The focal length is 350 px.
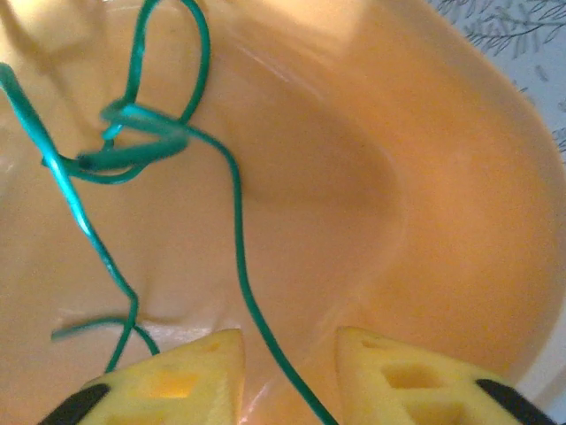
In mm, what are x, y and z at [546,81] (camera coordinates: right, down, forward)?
(96, -48, 126)

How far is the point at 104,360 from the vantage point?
144 millimetres

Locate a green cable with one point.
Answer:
(236, 238)

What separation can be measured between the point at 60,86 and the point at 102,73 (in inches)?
0.55

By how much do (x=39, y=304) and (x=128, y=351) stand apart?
0.040m

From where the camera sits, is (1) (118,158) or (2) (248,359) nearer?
(1) (118,158)

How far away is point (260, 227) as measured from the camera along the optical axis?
132 mm

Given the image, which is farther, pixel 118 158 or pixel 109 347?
pixel 109 347

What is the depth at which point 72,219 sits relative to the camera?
0.418 ft

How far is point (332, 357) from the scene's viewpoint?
0.462 ft

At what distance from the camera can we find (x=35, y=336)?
0.456 ft

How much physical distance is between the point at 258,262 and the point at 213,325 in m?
0.033

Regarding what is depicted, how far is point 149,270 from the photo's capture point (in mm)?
134

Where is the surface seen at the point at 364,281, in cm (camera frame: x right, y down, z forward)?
(3.1, 2.7, 13.7)

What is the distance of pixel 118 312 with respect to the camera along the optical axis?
138 mm

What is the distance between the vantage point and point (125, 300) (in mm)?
137

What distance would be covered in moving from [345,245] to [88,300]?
0.104 m
